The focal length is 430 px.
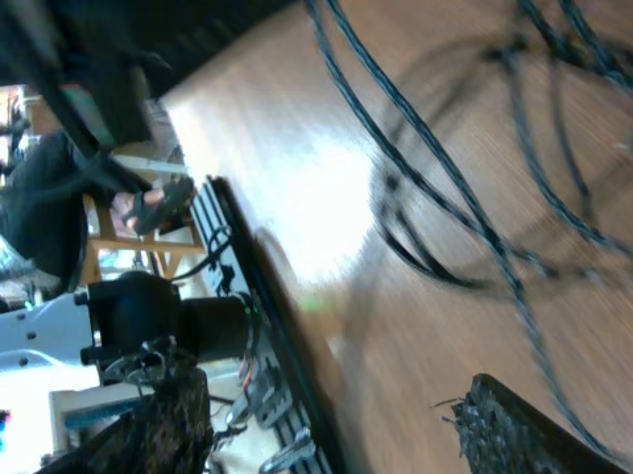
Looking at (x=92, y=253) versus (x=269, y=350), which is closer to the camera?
(x=269, y=350)

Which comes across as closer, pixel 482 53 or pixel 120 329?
pixel 482 53

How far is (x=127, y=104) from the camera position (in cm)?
14.7

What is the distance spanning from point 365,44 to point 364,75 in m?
0.027

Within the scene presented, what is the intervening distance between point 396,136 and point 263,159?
191 millimetres

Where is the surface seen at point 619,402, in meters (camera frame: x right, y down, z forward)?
(0.155, 0.085, 0.208)

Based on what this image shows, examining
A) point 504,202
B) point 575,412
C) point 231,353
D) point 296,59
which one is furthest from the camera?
point 296,59

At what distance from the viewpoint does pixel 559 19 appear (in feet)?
0.776

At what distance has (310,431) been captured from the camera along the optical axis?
36.5 cm

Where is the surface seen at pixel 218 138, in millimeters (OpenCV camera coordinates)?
(-126, -127, 562)

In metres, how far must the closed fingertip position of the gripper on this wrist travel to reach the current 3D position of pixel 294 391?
0.308

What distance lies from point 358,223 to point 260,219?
15.1 centimetres

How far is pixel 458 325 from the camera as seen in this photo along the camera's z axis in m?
0.282

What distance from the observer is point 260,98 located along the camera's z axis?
0.487 metres

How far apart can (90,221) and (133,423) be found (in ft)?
5.992

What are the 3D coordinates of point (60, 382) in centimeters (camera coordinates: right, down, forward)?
(-18.1, 10.3, 31.3)

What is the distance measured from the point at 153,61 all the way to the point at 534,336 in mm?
237

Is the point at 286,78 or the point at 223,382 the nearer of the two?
the point at 223,382

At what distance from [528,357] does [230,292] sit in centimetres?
30.4

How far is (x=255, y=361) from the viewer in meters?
0.418

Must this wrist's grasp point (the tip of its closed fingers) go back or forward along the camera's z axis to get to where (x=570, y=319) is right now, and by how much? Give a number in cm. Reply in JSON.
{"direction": "forward", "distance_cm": 13.3}

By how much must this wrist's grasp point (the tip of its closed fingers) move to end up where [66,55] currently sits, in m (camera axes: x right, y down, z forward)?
(-0.079, -0.088, 0.035)

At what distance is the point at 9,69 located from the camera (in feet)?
0.425

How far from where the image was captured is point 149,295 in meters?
0.355

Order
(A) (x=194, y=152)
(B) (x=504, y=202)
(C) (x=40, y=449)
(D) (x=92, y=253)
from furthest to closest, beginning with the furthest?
(D) (x=92, y=253), (C) (x=40, y=449), (A) (x=194, y=152), (B) (x=504, y=202)

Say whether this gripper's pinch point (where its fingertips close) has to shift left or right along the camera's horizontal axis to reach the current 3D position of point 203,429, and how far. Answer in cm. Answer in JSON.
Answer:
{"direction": "left", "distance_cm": 2.9}

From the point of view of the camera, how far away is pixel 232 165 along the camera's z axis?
20.90 inches
